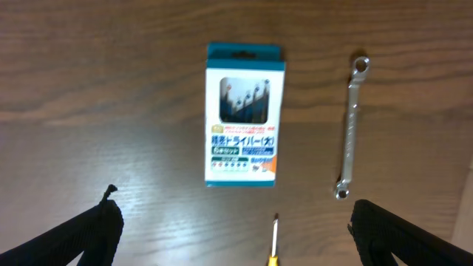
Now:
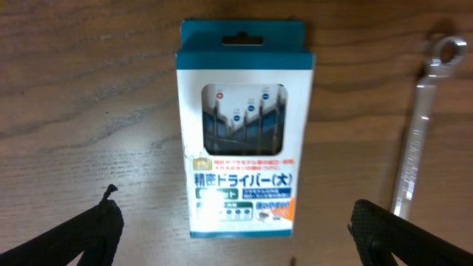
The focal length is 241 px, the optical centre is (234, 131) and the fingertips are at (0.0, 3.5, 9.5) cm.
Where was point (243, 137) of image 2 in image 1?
[243, 113]
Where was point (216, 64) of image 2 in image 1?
[229, 66]
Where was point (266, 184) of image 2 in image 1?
[257, 144]
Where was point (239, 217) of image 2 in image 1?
[239, 169]
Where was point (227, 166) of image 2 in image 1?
[232, 131]
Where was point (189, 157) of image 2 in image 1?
[209, 124]
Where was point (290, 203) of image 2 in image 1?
[272, 159]
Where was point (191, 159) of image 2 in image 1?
[210, 125]
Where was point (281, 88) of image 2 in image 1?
[267, 85]
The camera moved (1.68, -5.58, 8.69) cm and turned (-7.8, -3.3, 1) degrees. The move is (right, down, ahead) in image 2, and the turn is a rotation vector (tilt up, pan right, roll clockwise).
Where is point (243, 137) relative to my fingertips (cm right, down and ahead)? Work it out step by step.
In image 1: (243, 113)
Lens distortion: small
With the camera's turn undone = (243, 113) rotated by (7.8, 3.3, -1) degrees = (257, 79)
Shift in y = 79 - 137 = -58 px
Pixels from centre = 79 - 131 = -52 px
Depth = (focal length × move down - pixels from centre × move ahead) / shift = (241 × (-5.58) - (-52) × 8.69) / (-58) = (-1344.78 - (-451.88)) / (-58) = -892.9 / (-58) = 15.4 cm
Right of the camera = (x - centre x) × depth / focal length = (243 - 234) × 15.4 / 241 = 0.6 cm
Down from the camera = (y - centre y) × depth / focal length = (137 - 131) × 15.4 / 241 = 0.4 cm
Offset = (right, down, depth) - fingertips = (0.6, 0.4, 15.4) - (0.0, 3.5, 9.5) = (0.6, -3.1, 5.9) cm
Between the fingers? no
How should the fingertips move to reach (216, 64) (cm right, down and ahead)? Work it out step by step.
In image 1: (229, 66)
Lens distortion: small
With the camera's turn undone = (229, 66) rotated by (7.8, 3.3, -1) degrees = (242, 29)
Shift in y = 29 - 64 = -35 px
Pixels from centre = 29 - 131 = -102 px
Depth = (focal length × move down - pixels from centre × move ahead) / shift = (241 × (-5.58) - (-102) × 8.69) / (-35) = (-1344.78 - (-886.38)) / (-35) = -458.4 / (-35) = 13.1 cm
Right of the camera = (x - centre x) × depth / focal length = (216 - 234) × 13.1 / 241 = -1.0 cm
Down from the camera = (y - centre y) × depth / focal length = (64 - 131) × 13.1 / 241 = -3.6 cm
Offset = (right, down, depth) - fingertips = (-1.0, -3.6, 13.1) - (0.0, 3.5, 9.5) = (-1.0, -7.1, 3.6) cm
Between the fingers? no
